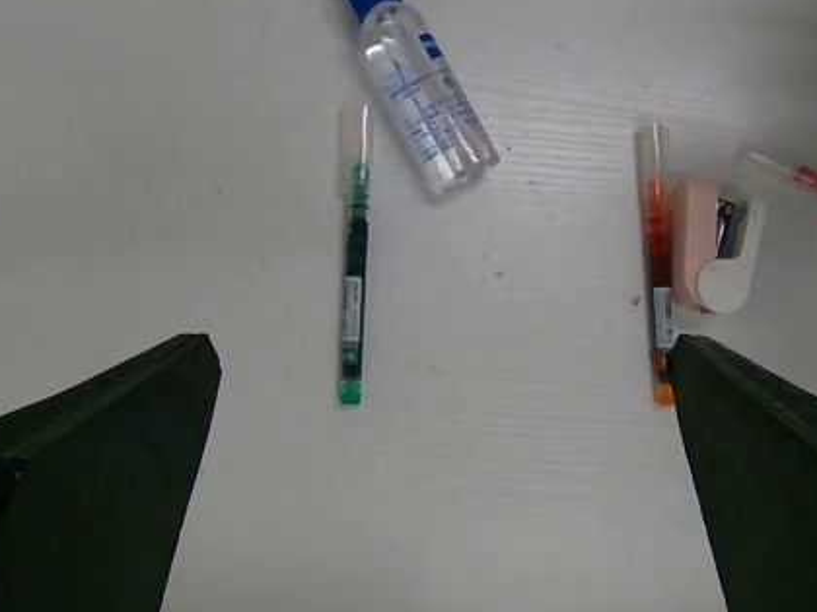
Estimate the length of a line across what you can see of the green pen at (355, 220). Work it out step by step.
Actual size ~ 13.7 cm
Opposite edges: (352, 405), (358, 113)
Size in the image = sqrt((358 - 352)**2 + (405 - 113)**2) = 292 px
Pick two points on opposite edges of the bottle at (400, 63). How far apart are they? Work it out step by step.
Actual size ~ 3.6 cm
Opposite edges: (369, 81), (436, 45)
Size in the image = sqrt((436 - 369)**2 + (81 - 45)**2) = 76 px
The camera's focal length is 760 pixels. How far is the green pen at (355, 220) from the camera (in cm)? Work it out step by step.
Distance from the camera = focal length * actual size / size in the image = 760 * 13.7 / 292 = 35.7 cm
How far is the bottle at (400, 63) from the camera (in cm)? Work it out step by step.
Distance from the camera = focal length * actual size / size in the image = 760 * 3.6 / 76 = 36.0 cm
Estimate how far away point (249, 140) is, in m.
0.354
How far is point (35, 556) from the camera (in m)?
0.089
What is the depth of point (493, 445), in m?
0.355
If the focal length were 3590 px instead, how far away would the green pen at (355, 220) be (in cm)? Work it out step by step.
Distance from the camera = focal length * actual size / size in the image = 3590 * 13.7 / 292 = 168.4 cm
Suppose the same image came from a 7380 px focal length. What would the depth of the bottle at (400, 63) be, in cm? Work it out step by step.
Distance from the camera = focal length * actual size / size in the image = 7380 * 3.6 / 76 = 349.6 cm
